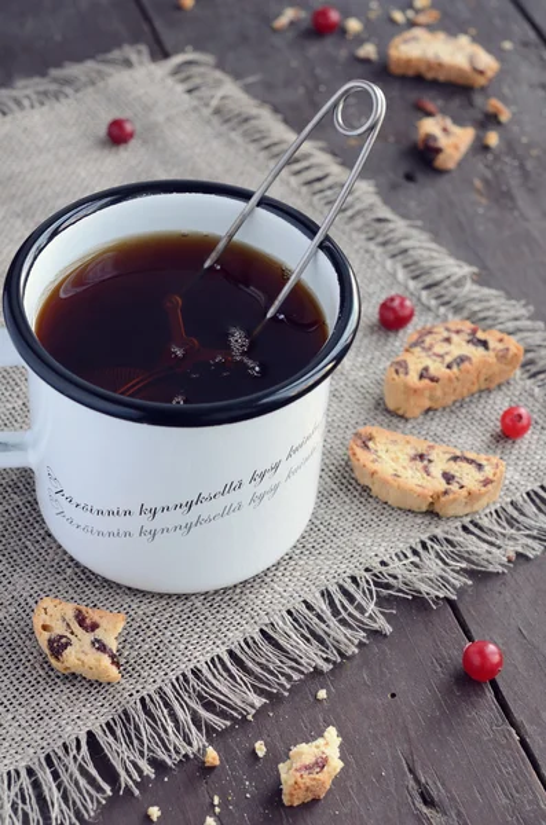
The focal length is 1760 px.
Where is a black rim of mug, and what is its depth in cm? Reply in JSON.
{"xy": [157, 409], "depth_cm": 38.6}
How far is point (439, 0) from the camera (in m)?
0.650
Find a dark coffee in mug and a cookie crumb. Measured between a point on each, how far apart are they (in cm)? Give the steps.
Dark coffee in mug: pixel (179, 321), depth ≈ 42.9 cm
Cookie crumb: pixel (311, 769), depth ≈ 41.2 cm
Gap across the image ≈ 11.1 cm
Depth gap = 42.9 - 41.2 = 1.7 cm
Distance = √(gap across the image² + depth gap²) = √(11.1² + 1.7²) = 11.2 cm
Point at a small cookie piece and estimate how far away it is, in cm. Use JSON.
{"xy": [424, 473], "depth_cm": 47.2}
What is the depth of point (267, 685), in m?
0.433
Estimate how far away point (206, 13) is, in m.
0.633
